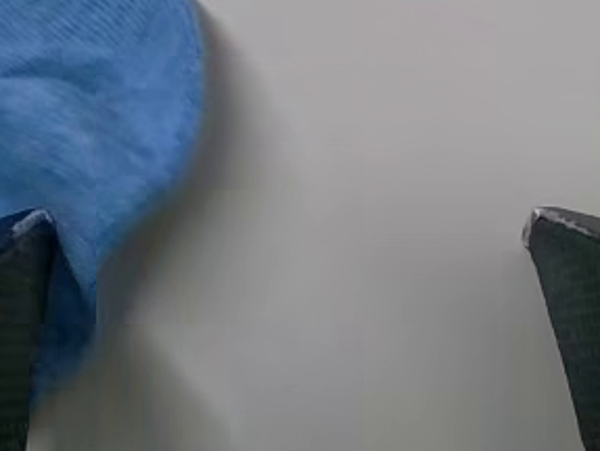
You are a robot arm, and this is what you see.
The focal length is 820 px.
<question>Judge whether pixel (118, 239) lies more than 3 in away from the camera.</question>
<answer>Yep.</answer>
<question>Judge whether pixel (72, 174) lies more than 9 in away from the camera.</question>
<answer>Nope.</answer>
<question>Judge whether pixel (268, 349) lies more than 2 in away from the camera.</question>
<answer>Yep.</answer>
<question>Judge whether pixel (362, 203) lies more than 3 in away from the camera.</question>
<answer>Yep.</answer>
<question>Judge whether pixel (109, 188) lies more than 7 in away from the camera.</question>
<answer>Nope.</answer>
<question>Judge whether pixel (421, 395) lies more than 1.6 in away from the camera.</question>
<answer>Yep.</answer>
